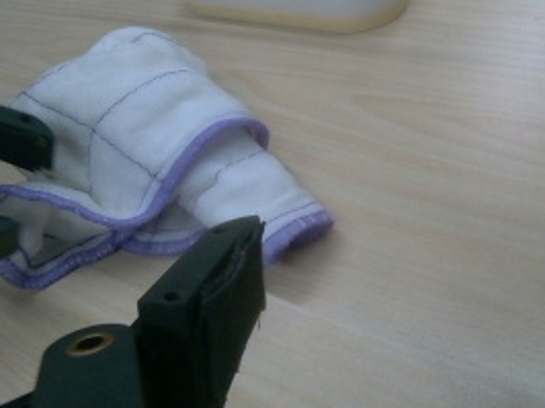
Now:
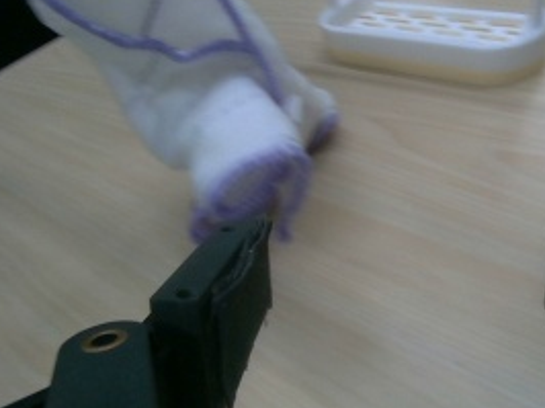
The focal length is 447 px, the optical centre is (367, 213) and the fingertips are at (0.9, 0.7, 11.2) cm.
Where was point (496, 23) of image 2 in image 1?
out of view
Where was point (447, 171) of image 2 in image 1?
[304, 118]
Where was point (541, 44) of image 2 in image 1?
out of view
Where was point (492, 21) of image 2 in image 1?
out of view
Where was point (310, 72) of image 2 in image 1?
[171, 28]
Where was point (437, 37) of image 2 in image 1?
out of view
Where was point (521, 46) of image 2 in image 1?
out of view
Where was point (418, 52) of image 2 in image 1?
[279, 0]
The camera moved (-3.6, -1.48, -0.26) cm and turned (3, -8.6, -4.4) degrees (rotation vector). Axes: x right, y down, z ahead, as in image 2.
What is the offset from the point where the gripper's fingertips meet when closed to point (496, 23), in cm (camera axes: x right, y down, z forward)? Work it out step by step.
Same point in image 1: out of view, so can't triangulate
Depth by eye ~ 29.8 cm
Right of the camera = (x - centre x) * depth / focal length = (496 - 367) * 29.8 / 447 = 8.6 cm
Down from the camera = (y - centre y) * depth / focal length = (23 - 213) * 29.8 / 447 = -12.7 cm
From the fingertips = (right, down, depth) - fingertips = (8.6, -12.7, 29.8) - (0.9, 0.7, 11.2) = (7.7, -13.4, 18.6) cm
Between the fingers? no
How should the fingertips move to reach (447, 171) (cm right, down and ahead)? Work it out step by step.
Same point in image 1: (304, 118)
Lens distortion: small
Corrected for the turn = (304, 118) rotated by (-3, 8.6, 4.4) degrees = (378, 141)
Parallax in x = 378 - 447 = -69 px
Pixels from centre = 378 - 367 = 11 px
Depth = (focal length * move right - pixels from centre * move ahead) / parallax = (447 * (-3.6) - 11 * (-0.26)) / (-69) = (-1609.2 - (-2.86)) / (-69) = -1606.34 / (-69) = 23.3 cm
Right of the camera = (x - centre x) * depth / focal length = (447 - 367) * 23.3 / 447 = 4.2 cm
Down from the camera = (y - centre y) * depth / focal length = (171 - 213) * 23.3 / 447 = -2.2 cm
From the fingertips = (right, down, depth) - fingertips = (4.2, -2.2, 23.3) - (0.9, 0.7, 11.2) = (3.3, -2.9, 12.1) cm
Between the fingers? no
